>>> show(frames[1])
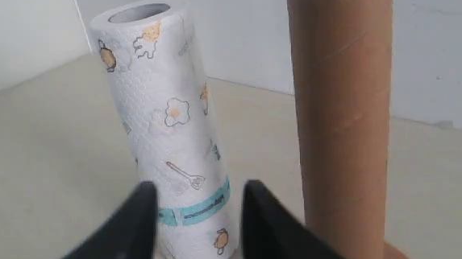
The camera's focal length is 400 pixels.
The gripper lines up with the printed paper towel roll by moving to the left.
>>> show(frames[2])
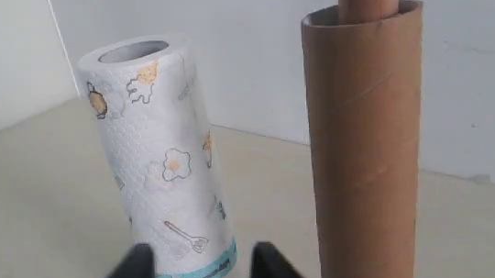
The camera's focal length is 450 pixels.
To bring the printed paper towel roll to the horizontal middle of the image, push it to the right.
